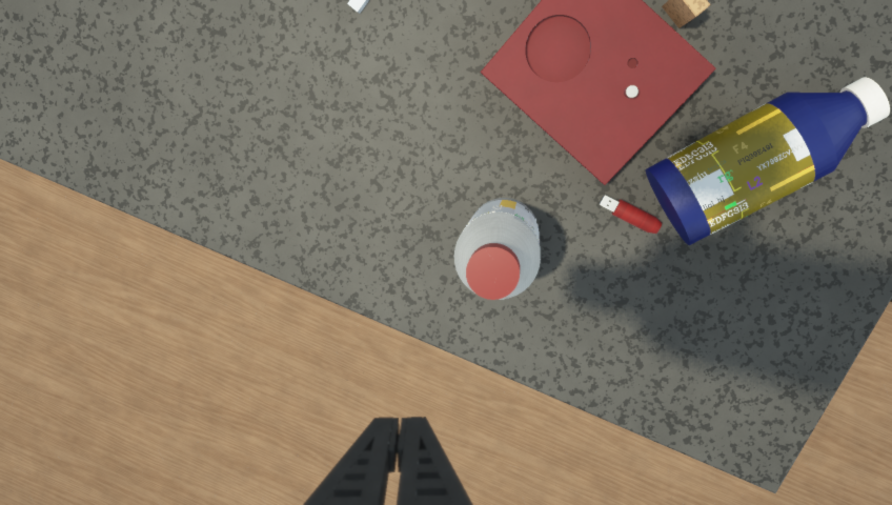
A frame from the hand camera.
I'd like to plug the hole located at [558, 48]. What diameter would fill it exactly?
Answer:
1.7 in
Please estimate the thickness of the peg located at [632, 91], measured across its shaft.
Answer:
0.3 in
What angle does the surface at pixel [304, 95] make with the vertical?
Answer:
90 degrees
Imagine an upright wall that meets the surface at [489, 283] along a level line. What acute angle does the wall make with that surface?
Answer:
90 degrees
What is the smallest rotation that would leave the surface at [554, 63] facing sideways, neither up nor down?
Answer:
90 degrees
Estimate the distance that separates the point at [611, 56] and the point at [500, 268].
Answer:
7.1 in
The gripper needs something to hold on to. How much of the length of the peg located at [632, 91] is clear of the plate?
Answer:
0.4 in
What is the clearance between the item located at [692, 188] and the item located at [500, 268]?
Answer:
3.3 in
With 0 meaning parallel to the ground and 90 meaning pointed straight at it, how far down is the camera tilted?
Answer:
77 degrees
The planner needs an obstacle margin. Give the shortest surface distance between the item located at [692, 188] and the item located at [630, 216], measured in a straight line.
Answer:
0.2 in
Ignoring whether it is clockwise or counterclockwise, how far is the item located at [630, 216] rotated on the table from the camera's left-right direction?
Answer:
26 degrees
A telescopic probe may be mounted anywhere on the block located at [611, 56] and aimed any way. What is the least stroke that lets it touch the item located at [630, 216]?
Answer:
0.4 in
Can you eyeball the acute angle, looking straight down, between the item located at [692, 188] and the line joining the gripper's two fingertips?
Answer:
30 degrees
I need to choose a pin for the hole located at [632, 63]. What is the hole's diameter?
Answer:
0.3 in
